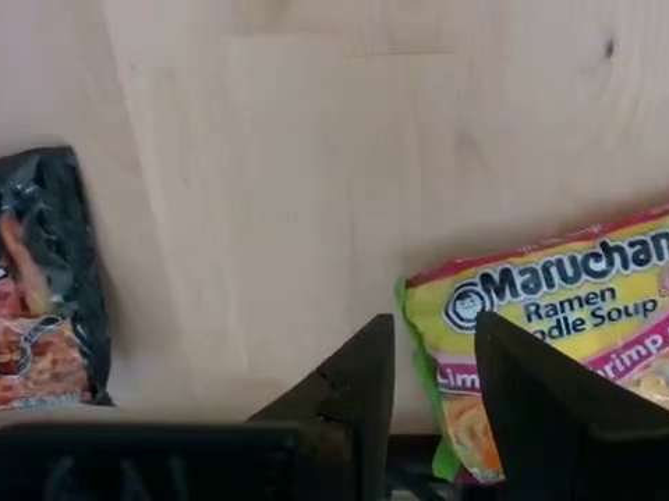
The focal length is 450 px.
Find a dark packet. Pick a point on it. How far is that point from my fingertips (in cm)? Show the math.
Where the fingertips would meet: at (432, 329), depth ≈ 10.9 cm
Dark packet: at (11, 279), depth ≈ 19.4 cm
Ahead = object depth - fingertip depth = 19.4 - 10.9 = 8.5 cm
Right of the fingertips ≈ -17.4 cm
Down from the fingertips ≈ -0.7 cm
Distance = sqrt(ahead^2 + right^2 + down^2) = sqrt(8.5^2 + (-17.4)^2 + (-0.7)^2) = 19.4 cm
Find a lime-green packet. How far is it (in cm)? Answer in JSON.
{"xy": [583, 327], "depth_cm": 18.5}
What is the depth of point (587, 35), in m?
0.169
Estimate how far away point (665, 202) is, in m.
0.190
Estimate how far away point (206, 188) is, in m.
0.200
